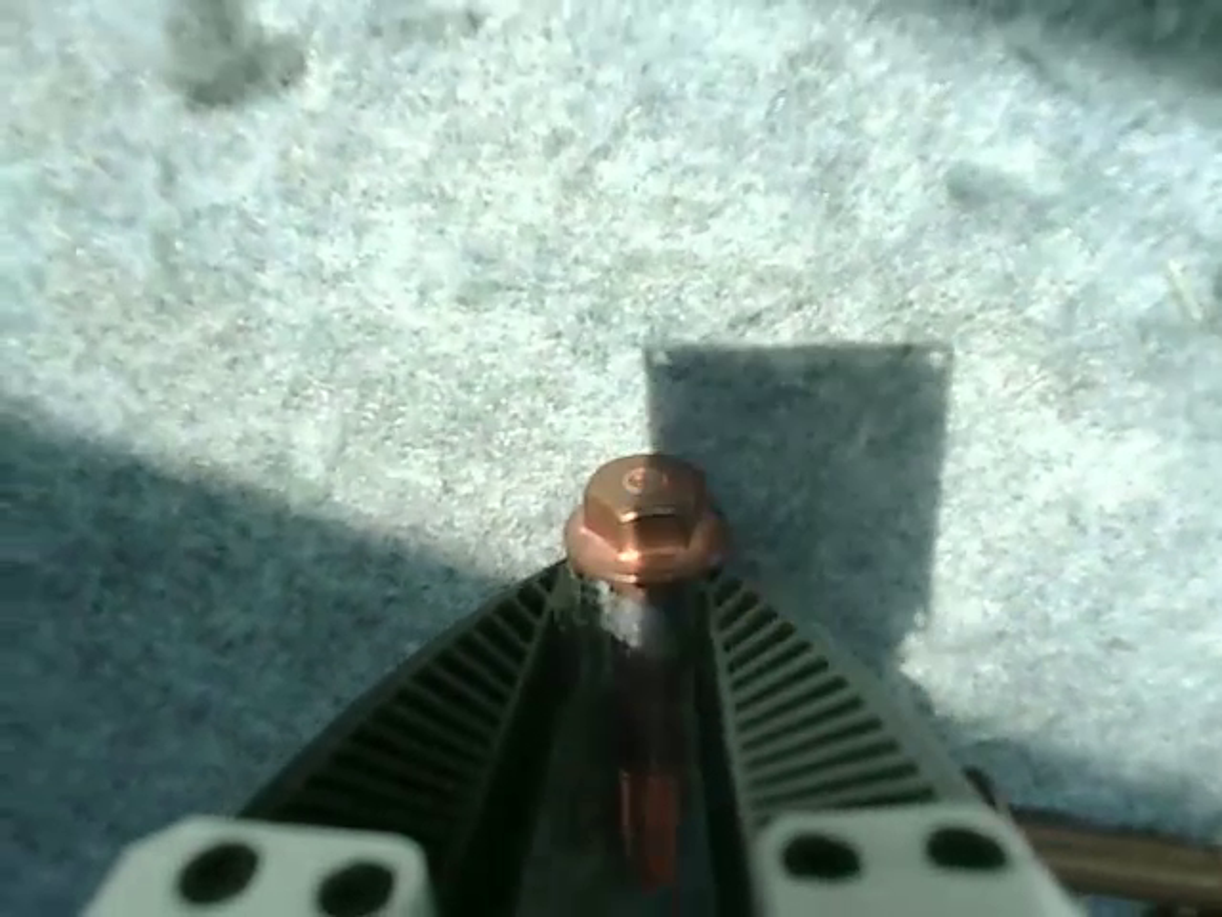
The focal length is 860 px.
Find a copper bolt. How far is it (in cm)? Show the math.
Pixel: (646, 526)
Opposite edges: (569, 519), (720, 519)
Size in pixels = 720 - 569 = 151 px
Actual size ≈ 1.9 cm
Depth = focal length × actual size / size in pixels = 860 × 1.9 / 151 = 10.8 cm
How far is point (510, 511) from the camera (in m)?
0.113
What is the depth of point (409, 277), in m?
0.101
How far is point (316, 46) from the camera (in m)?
0.091
